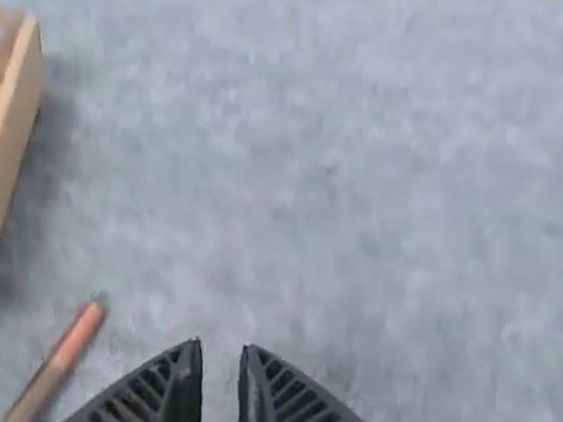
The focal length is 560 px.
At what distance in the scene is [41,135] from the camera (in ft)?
0.887

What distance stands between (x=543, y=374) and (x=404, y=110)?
0.533 feet

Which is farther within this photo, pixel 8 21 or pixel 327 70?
pixel 327 70

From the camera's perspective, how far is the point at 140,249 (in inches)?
9.49

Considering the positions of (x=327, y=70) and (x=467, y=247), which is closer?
(x=467, y=247)

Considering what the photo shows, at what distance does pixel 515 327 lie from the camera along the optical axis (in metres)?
0.250

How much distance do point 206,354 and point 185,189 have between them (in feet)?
0.278

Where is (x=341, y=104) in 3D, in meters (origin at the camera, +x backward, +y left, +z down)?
(-0.324, -0.034, -0.061)

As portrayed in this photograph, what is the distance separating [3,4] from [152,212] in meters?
0.176

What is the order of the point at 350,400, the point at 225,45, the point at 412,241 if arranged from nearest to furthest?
1. the point at 350,400
2. the point at 412,241
3. the point at 225,45

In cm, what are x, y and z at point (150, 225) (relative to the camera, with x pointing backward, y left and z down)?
(-25.0, 6.0, 0.6)

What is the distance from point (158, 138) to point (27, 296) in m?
0.104

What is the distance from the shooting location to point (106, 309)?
0.728ft

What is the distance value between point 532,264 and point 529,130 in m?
0.101

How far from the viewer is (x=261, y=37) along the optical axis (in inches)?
13.77

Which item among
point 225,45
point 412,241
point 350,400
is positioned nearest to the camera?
point 350,400

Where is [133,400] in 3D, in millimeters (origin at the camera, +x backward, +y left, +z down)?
(-98, 27, 34)

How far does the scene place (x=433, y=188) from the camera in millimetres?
296

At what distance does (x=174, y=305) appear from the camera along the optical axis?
0.227m

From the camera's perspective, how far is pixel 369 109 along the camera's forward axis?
32.6 cm

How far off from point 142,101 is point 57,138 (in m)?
0.050

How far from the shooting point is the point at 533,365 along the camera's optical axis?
0.786ft
